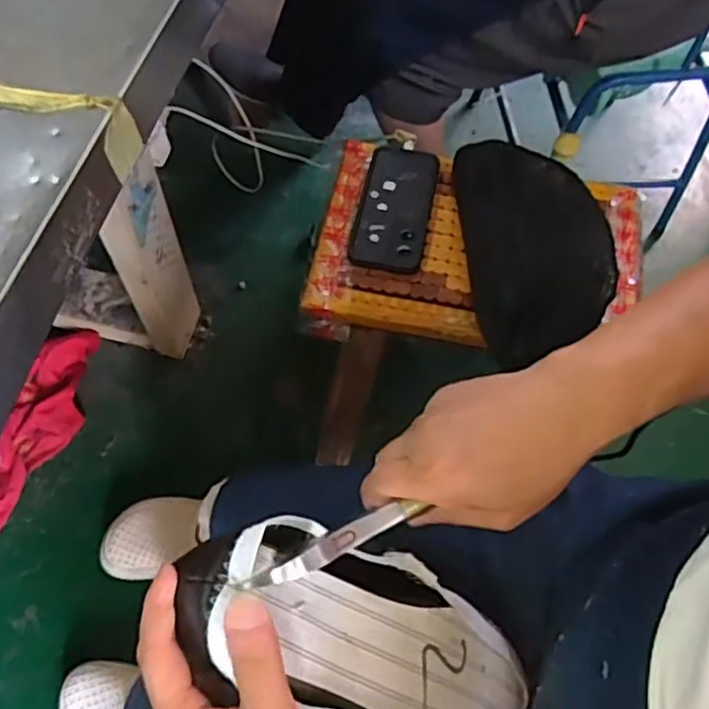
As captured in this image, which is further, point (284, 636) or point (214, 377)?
point (214, 377)

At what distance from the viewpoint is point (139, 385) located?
1151 mm

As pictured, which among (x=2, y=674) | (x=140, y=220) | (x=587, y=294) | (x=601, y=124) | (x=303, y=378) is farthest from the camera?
(x=601, y=124)

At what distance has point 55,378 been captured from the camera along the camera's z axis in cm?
111.0

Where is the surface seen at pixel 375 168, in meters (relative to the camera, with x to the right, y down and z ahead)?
(0.024, -0.216, 0.767)

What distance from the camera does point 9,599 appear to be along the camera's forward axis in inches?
39.12

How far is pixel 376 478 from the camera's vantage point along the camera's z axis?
388 mm

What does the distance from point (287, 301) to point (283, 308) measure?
21 mm

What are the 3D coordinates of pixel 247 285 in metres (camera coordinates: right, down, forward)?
(-0.204, -0.132, 1.259)

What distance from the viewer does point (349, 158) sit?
0.805 metres

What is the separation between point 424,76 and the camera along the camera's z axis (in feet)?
3.110

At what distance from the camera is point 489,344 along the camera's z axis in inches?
26.75

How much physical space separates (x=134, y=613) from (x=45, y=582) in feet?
0.465

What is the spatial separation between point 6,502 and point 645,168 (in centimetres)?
138.8

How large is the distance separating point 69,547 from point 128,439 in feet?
0.617

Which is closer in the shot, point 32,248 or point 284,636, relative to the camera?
point 284,636

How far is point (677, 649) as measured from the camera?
333 millimetres

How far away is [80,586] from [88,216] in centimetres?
74.9

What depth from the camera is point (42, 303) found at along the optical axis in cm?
44.3

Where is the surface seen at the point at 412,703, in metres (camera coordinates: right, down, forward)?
(0.033, 0.202, 0.394)

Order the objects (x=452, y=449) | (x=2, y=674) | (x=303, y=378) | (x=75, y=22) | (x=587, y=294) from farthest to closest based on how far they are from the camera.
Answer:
(x=303, y=378) → (x=2, y=674) → (x=587, y=294) → (x=75, y=22) → (x=452, y=449)

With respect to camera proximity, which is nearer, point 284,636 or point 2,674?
point 284,636
